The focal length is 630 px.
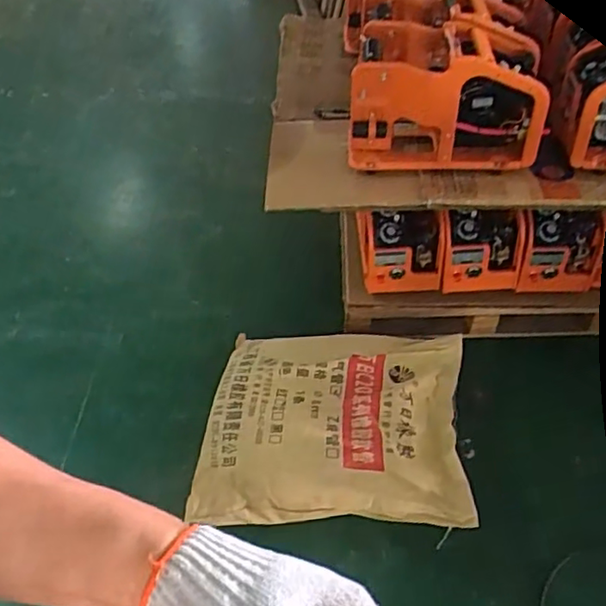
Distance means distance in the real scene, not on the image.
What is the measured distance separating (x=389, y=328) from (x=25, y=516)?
1485 mm

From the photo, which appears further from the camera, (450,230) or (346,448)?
(450,230)

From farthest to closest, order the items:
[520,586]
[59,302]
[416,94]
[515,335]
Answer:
[59,302]
[515,335]
[416,94]
[520,586]

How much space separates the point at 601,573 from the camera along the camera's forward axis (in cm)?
128.8

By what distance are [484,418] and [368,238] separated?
536 mm

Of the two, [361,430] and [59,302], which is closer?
[361,430]

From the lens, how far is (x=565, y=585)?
1301 mm

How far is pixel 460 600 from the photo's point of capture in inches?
52.21

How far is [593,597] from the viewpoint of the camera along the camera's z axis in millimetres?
1262

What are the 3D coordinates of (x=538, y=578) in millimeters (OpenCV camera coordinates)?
(494, 579, 1331)

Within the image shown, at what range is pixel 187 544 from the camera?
0.976ft

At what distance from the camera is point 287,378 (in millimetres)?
1518

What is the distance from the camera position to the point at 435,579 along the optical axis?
4.472 feet

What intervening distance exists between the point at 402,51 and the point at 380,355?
0.800 meters

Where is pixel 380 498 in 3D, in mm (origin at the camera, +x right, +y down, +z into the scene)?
(158, 401, 1296)

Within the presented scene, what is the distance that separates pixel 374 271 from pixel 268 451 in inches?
21.35

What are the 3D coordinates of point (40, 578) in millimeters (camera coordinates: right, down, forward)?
(-124, 129, 298)

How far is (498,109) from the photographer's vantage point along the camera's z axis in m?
1.454

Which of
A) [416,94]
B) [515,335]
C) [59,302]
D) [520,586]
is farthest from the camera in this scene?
[59,302]

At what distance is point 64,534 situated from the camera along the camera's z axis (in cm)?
29.8

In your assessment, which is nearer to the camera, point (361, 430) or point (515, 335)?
point (361, 430)

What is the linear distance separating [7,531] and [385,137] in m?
1.377

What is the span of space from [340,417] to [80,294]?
3.340 feet
